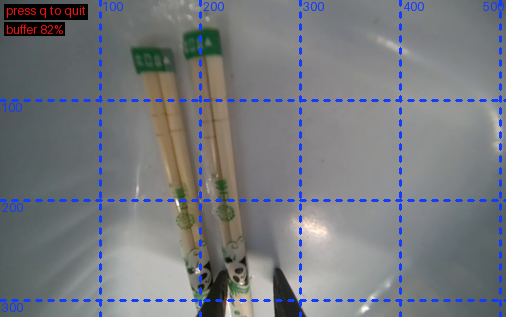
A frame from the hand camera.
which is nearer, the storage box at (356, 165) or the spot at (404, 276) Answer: The storage box at (356, 165).
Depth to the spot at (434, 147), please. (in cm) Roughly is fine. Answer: 6 cm.
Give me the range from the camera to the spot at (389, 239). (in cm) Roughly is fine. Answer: 8 cm.
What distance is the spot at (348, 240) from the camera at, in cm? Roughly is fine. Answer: 8 cm.
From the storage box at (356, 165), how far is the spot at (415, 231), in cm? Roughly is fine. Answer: 4 cm.
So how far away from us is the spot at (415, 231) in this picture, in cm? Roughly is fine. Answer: 8 cm.
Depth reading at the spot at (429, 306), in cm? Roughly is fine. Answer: 9 cm.
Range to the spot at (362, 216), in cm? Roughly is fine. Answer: 8 cm.
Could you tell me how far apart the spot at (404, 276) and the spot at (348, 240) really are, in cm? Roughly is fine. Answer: 4 cm.
